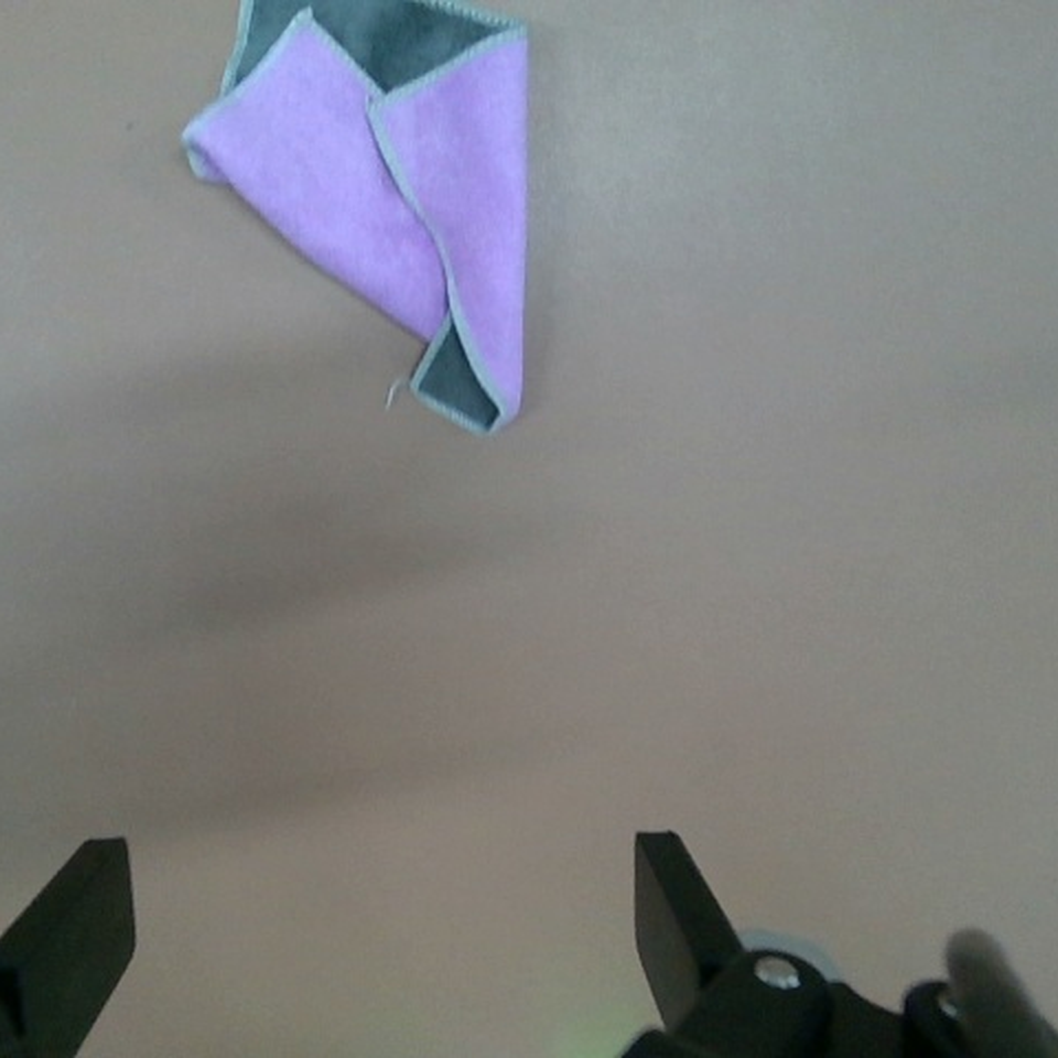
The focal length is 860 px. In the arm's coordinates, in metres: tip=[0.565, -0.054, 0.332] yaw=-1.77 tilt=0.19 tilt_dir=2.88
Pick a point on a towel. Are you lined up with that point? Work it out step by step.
Towel: at (364, 122)
Going straight down, the gripper lands at: (423, 458)
Error right in the picture: about -0.027 m
Error up in the picture: about 0.174 m
Picture right, in the arm's axes = (cos(yaw), sin(yaw)) = (cos(-1.77), sin(-1.77)) = (-0.198, -0.980)
Picture up, in the arm's axes = (-sin(yaw), cos(yaw)) = (0.980, -0.198)
Move = error right * picture right + error up * picture up = -0.027 * (-0.198, -0.980) + 0.174 * (0.980, -0.198) = (0.176, -0.008) m
Target = tip + move = (0.565, -0.054) + (0.176, -0.008) = (0.741, -0.062) m
Length of the move = sqrt(0.176^2 + (-0.008)^2) = 0.176 m
Lined up (within 0.02 m)? 0.176 >= 0.02, so no
